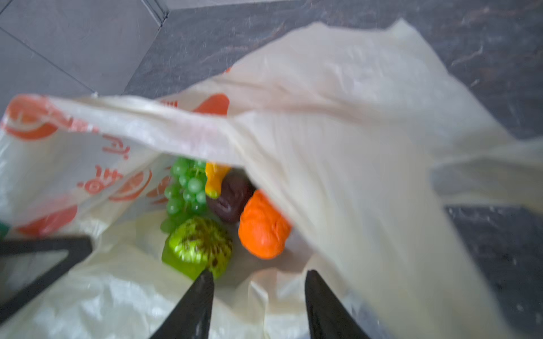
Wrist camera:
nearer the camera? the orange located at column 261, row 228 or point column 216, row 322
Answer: Point column 216, row 322.
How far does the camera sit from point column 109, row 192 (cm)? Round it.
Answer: That's 19 cm.
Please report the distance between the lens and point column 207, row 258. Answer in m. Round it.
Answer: Roughly 0.19 m from the viewpoint.
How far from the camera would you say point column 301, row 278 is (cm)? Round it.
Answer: The depth is 17 cm.
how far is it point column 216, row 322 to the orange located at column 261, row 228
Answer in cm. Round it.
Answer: Straight line: 7 cm.
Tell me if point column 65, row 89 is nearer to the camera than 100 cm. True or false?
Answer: True
